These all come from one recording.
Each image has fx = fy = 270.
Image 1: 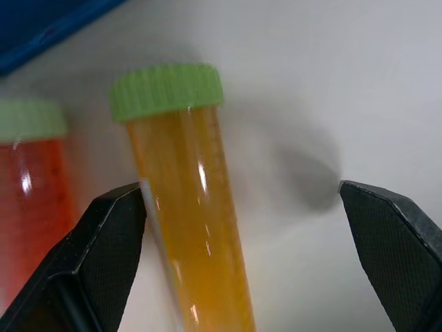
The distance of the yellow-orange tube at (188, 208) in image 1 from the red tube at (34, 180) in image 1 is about 51 mm.
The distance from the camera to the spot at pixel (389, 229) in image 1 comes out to 71 mm.
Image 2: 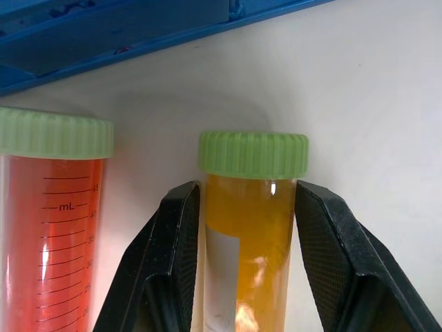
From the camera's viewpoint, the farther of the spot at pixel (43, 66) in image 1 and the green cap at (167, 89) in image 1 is the spot at pixel (43, 66) in image 1.
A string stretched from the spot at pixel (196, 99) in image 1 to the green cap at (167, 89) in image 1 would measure 9 mm.
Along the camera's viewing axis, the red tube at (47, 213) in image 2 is 89 mm out.
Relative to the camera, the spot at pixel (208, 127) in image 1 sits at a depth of 82 mm.
